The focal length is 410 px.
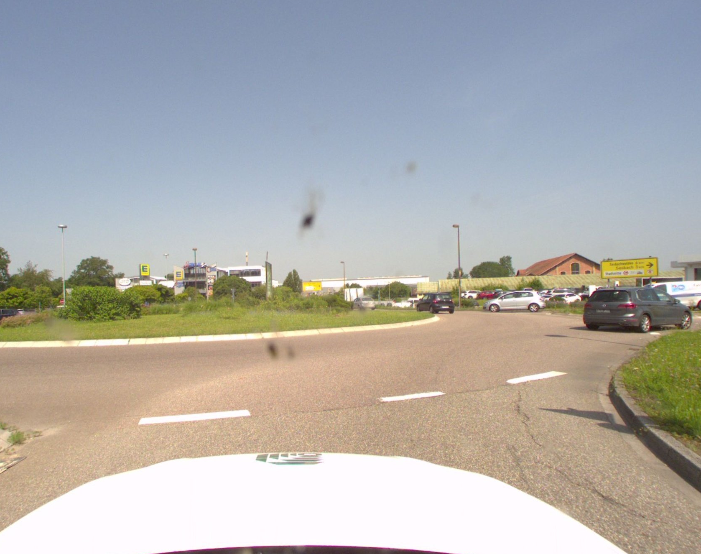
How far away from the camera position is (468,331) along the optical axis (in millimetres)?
14647

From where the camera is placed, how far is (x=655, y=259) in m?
23.8

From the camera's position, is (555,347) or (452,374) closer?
(452,374)

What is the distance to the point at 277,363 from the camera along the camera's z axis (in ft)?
27.0

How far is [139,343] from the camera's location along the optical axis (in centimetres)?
1131

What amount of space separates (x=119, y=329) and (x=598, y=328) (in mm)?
17969

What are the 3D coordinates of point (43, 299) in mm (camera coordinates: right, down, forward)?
(-55163, 3725, 64583)

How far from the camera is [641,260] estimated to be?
24154 millimetres

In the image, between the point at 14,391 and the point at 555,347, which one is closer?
the point at 14,391

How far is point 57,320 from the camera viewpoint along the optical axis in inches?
650

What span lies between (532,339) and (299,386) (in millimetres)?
8612

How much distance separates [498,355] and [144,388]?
7.48 m

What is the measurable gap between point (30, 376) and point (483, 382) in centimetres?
832

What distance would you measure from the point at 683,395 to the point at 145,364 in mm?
8627

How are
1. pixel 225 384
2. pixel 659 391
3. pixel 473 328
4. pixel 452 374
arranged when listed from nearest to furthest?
pixel 659 391 → pixel 225 384 → pixel 452 374 → pixel 473 328

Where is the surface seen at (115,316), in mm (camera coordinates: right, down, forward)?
(-11470, 1870, 18016)

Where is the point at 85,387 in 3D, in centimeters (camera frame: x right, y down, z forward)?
(-452, 185, 617)

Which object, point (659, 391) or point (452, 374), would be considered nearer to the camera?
point (659, 391)

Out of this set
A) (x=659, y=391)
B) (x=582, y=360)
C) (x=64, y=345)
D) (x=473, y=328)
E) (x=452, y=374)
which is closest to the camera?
(x=659, y=391)

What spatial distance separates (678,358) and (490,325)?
8.93m

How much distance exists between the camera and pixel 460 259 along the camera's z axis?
41704 mm

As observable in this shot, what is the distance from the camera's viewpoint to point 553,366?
8.52 m

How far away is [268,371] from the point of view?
7.53 m
